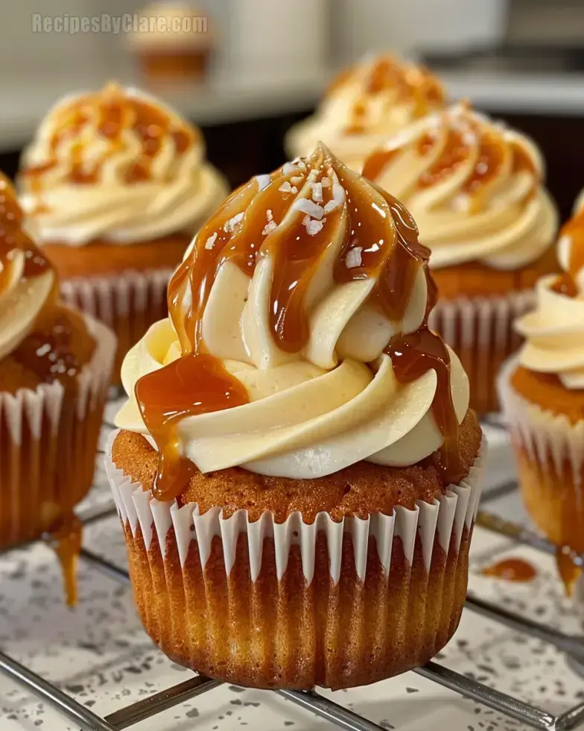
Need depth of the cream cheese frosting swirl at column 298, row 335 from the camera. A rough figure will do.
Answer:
0.31 metres.
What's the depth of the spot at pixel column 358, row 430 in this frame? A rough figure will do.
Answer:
0.30 metres.
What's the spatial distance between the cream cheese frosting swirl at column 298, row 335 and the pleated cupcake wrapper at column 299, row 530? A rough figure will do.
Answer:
0.03 metres.
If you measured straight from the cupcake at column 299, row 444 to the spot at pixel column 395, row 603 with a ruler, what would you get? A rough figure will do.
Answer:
0.04 metres.
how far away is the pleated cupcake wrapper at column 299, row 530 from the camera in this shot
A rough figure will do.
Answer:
0.30 metres.
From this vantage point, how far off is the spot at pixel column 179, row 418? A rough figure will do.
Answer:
0.30 metres.
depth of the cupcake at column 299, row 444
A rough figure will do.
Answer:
0.30 metres.
